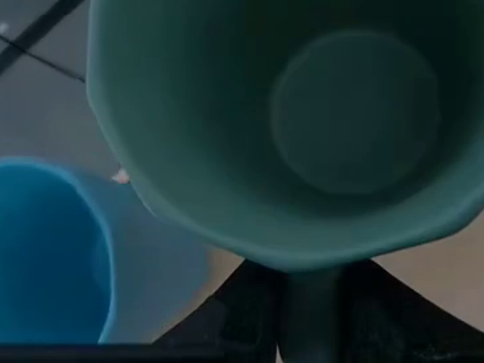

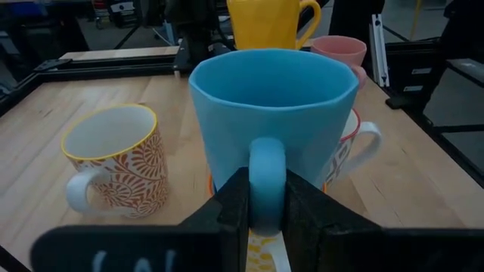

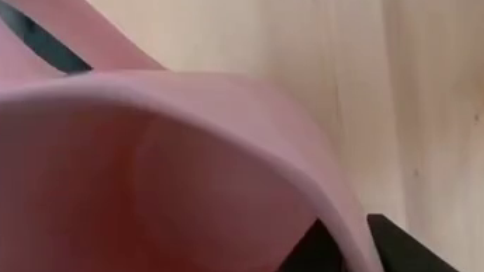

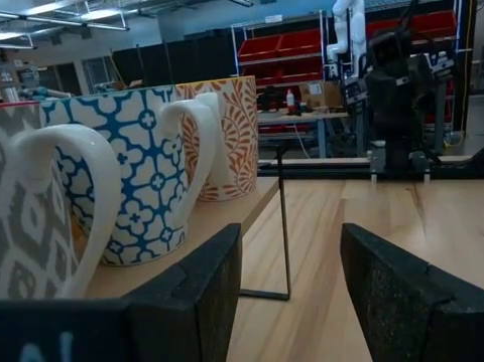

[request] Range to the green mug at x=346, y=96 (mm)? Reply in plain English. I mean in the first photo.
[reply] Maybe 127 mm.
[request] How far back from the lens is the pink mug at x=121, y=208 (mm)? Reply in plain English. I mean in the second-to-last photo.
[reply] 145 mm, roughly.
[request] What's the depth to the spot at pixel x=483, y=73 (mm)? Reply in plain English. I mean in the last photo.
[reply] Depth: 4304 mm.
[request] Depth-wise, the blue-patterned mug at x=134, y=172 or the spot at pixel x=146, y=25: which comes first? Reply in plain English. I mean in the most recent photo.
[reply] The blue-patterned mug at x=134, y=172, by the look of it.
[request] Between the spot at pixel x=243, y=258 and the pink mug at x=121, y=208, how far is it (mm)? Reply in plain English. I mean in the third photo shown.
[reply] Approximately 40 mm.
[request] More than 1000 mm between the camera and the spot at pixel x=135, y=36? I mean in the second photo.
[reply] Yes.
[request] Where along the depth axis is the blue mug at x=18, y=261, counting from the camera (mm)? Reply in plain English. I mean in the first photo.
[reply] About 193 mm.
